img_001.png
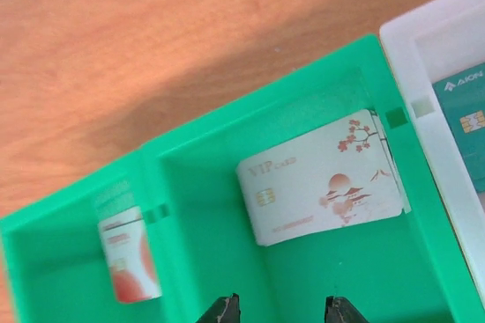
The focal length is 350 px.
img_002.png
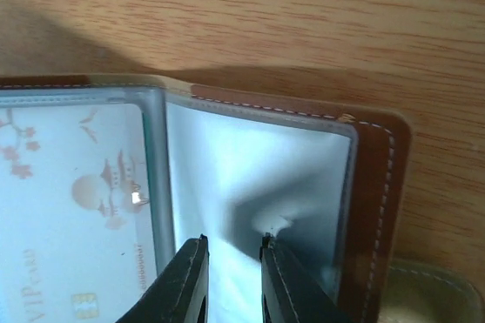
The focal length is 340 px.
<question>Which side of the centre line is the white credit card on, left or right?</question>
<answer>left</answer>
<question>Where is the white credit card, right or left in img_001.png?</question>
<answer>right</answer>
